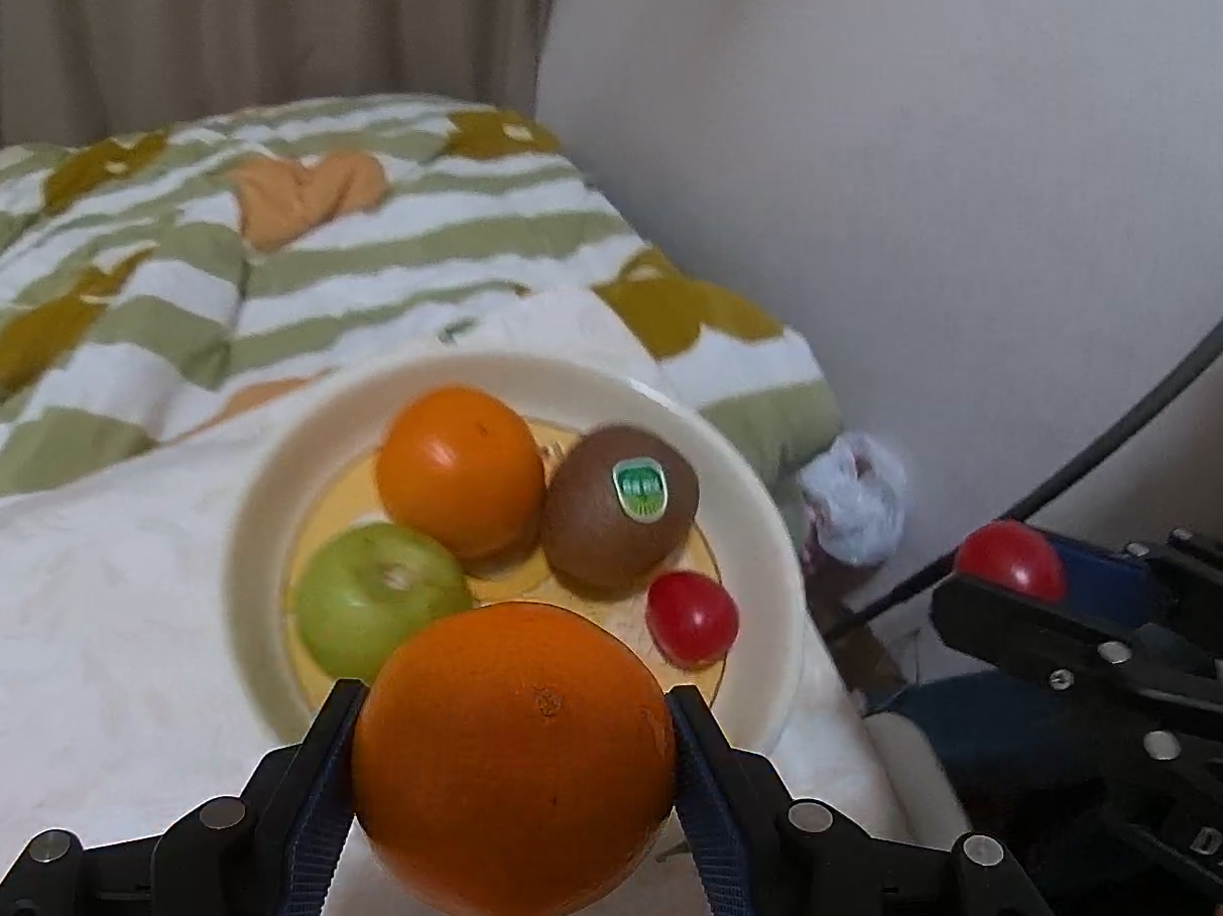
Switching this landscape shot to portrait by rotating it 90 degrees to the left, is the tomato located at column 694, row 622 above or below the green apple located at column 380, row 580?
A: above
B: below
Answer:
A
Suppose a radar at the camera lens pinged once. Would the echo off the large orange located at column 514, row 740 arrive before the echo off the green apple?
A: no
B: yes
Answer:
B
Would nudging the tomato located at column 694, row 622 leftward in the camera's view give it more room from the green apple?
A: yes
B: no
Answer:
B
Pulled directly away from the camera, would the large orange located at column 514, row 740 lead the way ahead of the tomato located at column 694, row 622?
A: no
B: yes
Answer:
A
